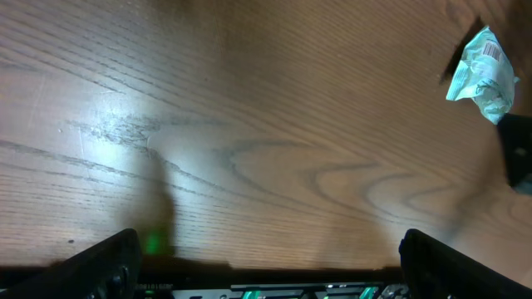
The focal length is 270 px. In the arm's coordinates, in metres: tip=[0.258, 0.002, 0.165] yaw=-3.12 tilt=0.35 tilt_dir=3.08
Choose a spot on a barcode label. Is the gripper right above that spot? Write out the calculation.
Barcode label: pixel (492, 51)
Spot straight below the gripper: (199, 101)
Offset right in the image ≈ 0.318 m
Offset up in the image ≈ 0.035 m
Image right, in the arm's axes = (cos(yaw), sin(yaw)) = (cos(-3.12), sin(-3.12)) = (-1.000, -0.022)
Image up, in the arm's axes = (-sin(yaw), cos(yaw)) = (0.022, -1.000)
Move = offset right × image right + offset up × image up = 0.318 × (-1.000, -0.022) + 0.035 × (0.022, -1.000) = (-0.317, -0.042) m
Target = tip + move = (0.258, 0.002) + (-0.317, -0.042) = (-0.059, -0.040) m
Length of the move = √((-0.317)² + (-0.042)²) = 0.320 m
Lined up (within 0.02 m)? 0.320 ≥ 0.02, so no
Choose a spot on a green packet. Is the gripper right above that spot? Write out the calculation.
Green packet: pixel (485, 80)
Spot straight below the gripper: (199, 101)
Offset right in the image ≈ 0.310 m
Offset up in the image ≈ 0.005 m
Image right, in the arm's axes = (cos(yaw), sin(yaw)) = (cos(-3.12), sin(-3.12)) = (-1.000, -0.022)
Image up, in the arm's axes = (-sin(yaw), cos(yaw)) = (0.022, -1.000)
Move = offset right × image right + offset up × image up = 0.310 × (-1.000, -0.022) + 0.005 × (0.022, -1.000) = (-0.310, -0.012) m
Target = tip + move = (0.258, 0.002) + (-0.310, -0.012) = (-0.052, -0.010) m
Length of the move = √((-0.310)² + (-0.012)²) = 0.310 m
Lined up (within 0.02 m)? 0.310 ≥ 0.02, so no
